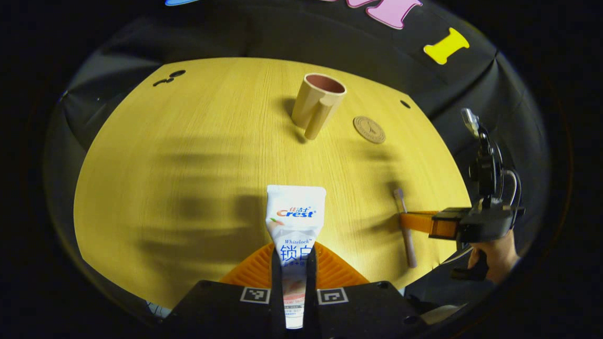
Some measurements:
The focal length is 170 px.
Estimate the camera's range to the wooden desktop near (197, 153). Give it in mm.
About 237 millimetres.
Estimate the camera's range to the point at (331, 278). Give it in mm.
About 80 millimetres.
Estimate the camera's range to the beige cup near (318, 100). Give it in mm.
About 229 millimetres.
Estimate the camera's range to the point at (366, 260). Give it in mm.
About 221 millimetres.
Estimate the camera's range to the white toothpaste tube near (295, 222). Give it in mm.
About 120 millimetres.
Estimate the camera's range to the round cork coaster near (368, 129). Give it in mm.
About 377 millimetres.
